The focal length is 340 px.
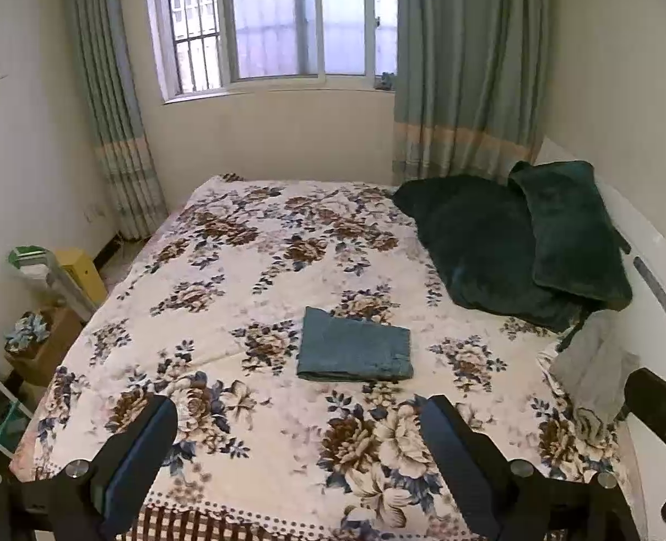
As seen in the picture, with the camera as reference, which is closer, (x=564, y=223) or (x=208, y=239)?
(x=564, y=223)

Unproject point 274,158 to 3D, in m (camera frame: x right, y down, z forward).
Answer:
(-0.372, -0.738, 2.103)

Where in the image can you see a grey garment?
(593, 365)

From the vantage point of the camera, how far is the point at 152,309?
1118mm

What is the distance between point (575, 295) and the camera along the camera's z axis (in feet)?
3.429

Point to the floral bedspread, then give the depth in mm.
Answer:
(240, 315), 1102 mm

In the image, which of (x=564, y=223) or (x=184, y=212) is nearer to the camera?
(x=564, y=223)

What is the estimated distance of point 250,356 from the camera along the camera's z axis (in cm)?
97.1

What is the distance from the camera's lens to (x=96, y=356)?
0.952 metres

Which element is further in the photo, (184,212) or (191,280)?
(184,212)

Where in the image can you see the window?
[284,12]

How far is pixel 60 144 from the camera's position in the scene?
63.29 inches

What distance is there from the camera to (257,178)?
2199 millimetres

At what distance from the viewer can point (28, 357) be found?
116.8 cm

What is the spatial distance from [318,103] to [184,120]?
0.920 m

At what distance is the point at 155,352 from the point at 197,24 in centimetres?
219.8

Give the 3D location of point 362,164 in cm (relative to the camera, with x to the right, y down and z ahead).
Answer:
(19.7, -67.6, 207.0)

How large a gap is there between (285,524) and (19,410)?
141.4 cm

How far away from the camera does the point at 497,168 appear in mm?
1896

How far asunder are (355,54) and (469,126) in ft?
2.726
